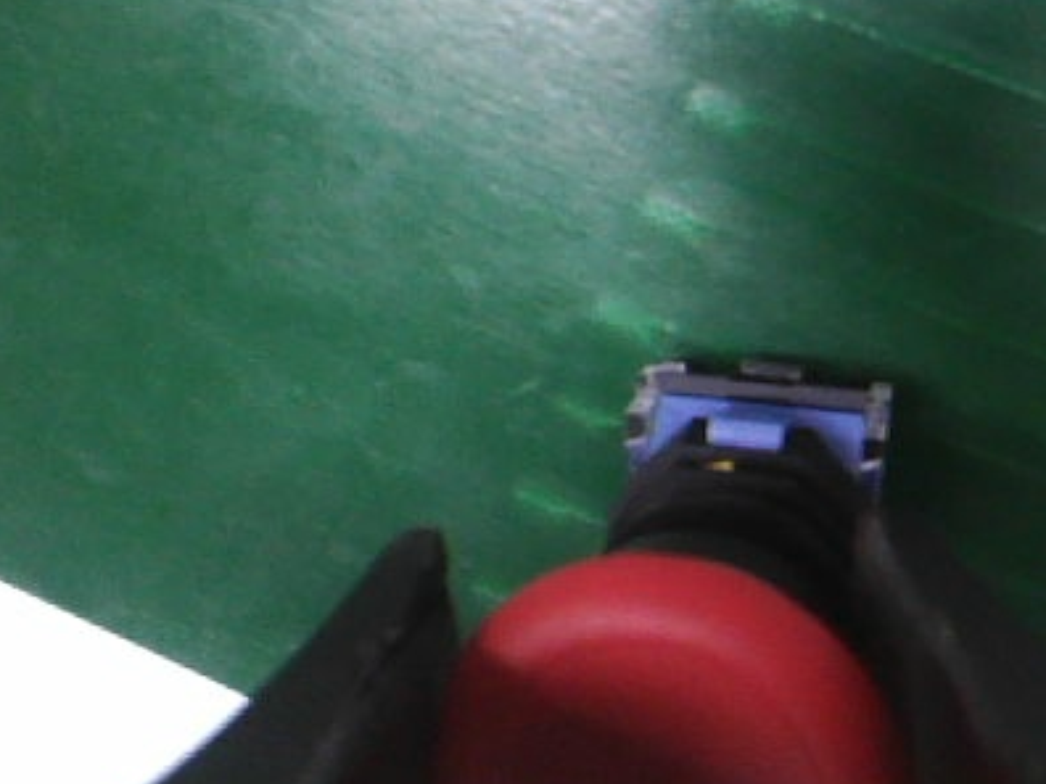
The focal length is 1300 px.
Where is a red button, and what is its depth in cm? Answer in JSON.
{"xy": [669, 756], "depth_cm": 8.9}
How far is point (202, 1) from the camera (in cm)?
17.0
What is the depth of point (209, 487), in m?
0.183
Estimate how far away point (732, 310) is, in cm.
16.8
